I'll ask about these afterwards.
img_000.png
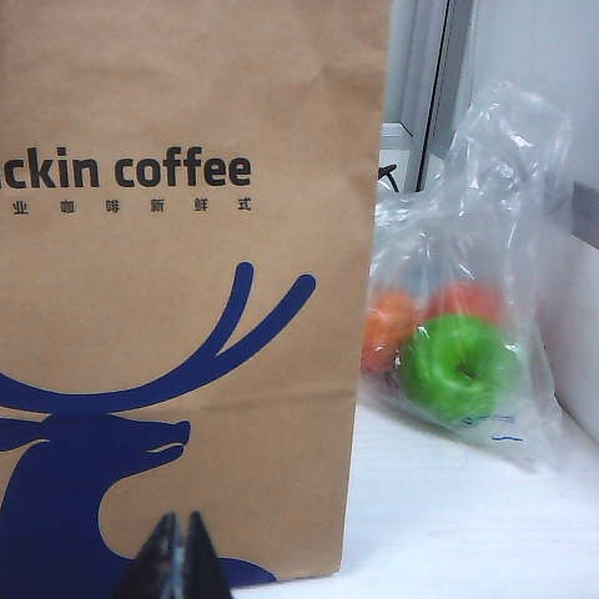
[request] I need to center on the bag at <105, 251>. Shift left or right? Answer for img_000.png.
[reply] Left.
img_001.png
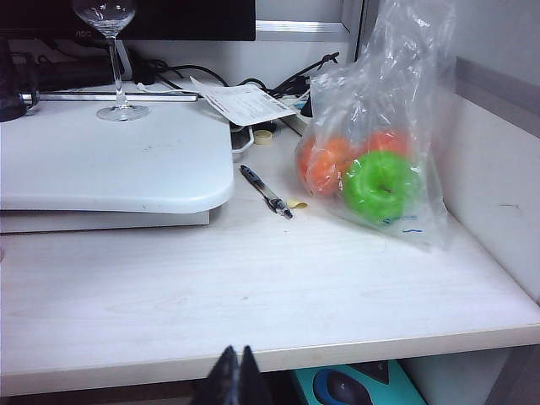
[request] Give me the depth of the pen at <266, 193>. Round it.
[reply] 0.49 m.
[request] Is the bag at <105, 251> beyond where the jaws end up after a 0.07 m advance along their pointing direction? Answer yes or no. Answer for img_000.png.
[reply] Yes.
